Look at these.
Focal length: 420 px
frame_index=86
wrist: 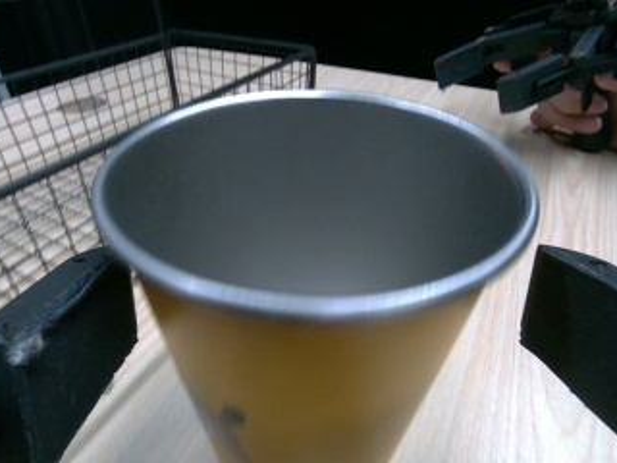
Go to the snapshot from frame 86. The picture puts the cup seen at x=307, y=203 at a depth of 0.131 metres.
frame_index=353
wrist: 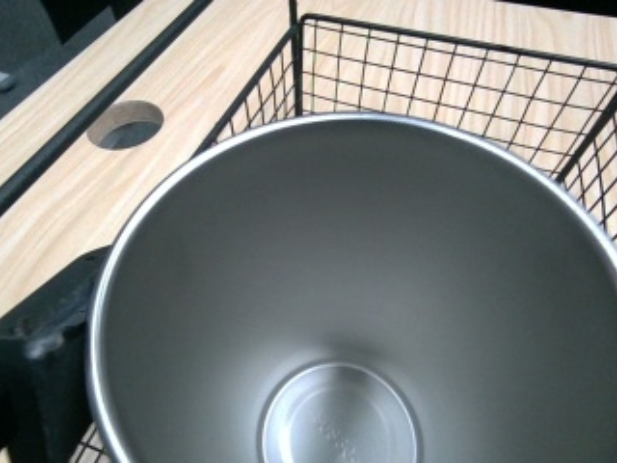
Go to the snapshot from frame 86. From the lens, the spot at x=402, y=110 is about 0.114 metres away.
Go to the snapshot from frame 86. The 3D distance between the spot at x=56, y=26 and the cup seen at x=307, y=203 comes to 2.710 metres.
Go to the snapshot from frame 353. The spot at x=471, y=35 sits 0.338 metres from the camera.
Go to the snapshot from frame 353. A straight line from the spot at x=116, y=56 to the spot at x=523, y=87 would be 0.305 metres long.
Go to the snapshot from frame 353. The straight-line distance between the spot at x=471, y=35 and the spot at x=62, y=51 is 1.714 metres.
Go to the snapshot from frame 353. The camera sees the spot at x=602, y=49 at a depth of 0.327 metres.
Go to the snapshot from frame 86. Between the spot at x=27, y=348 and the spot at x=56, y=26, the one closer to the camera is the spot at x=27, y=348.
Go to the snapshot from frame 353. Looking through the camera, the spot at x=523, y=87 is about 0.298 metres away.
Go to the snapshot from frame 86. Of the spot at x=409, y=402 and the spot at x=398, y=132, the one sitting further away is the spot at x=398, y=132.
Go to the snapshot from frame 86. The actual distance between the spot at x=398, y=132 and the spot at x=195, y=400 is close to 0.085 metres.
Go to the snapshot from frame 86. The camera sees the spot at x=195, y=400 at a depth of 0.092 metres.
